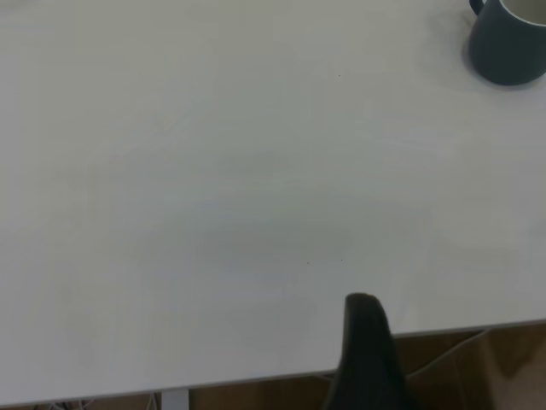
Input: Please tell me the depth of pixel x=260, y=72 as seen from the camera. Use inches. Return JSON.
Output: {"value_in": 22.9}
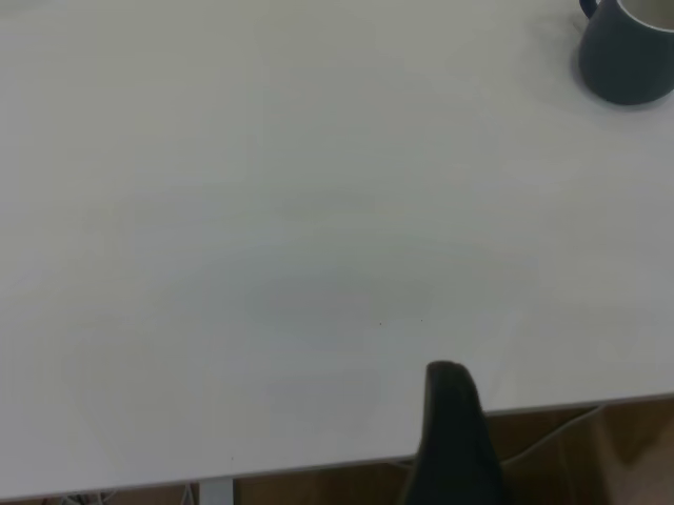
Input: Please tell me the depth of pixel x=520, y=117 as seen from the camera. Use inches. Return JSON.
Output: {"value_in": 22.3}
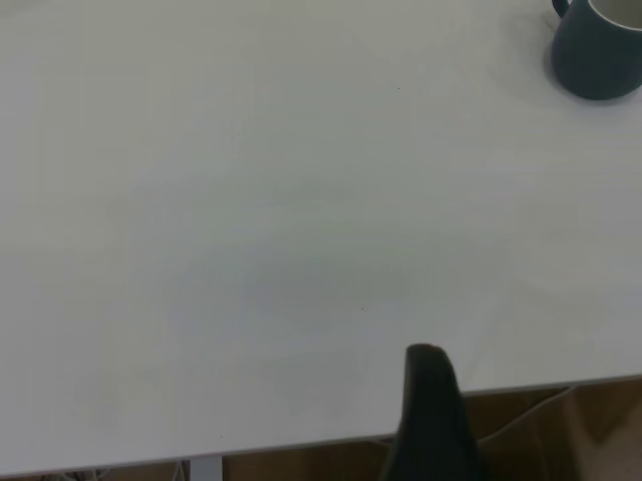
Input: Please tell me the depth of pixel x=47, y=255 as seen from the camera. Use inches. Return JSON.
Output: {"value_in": 19.8}
